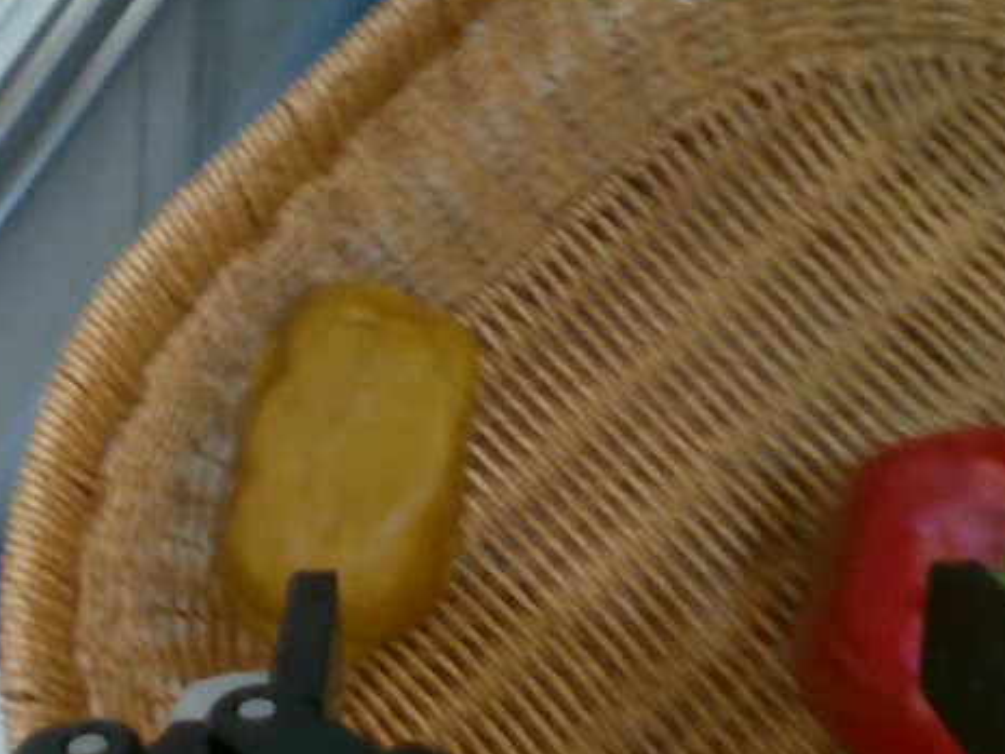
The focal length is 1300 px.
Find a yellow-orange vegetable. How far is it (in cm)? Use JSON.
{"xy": [353, 435], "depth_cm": 29.6}
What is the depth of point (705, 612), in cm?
32.4
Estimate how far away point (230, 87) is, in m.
0.69
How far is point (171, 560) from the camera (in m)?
0.33
